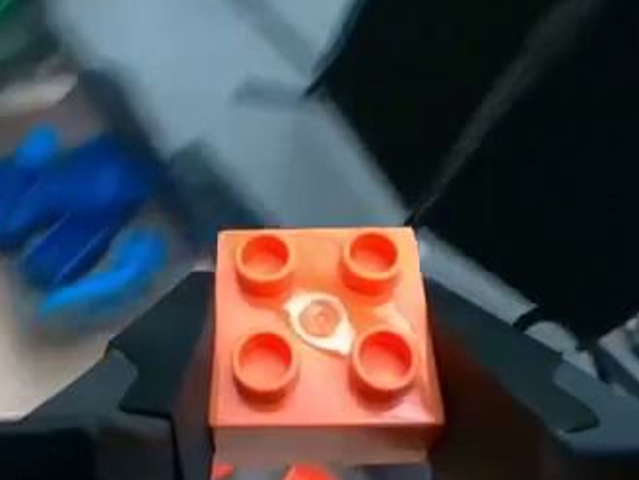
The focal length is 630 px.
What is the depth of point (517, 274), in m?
1.635
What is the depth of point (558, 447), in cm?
5.6
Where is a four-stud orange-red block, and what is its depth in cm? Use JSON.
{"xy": [327, 391], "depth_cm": 8.4}
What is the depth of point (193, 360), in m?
0.073
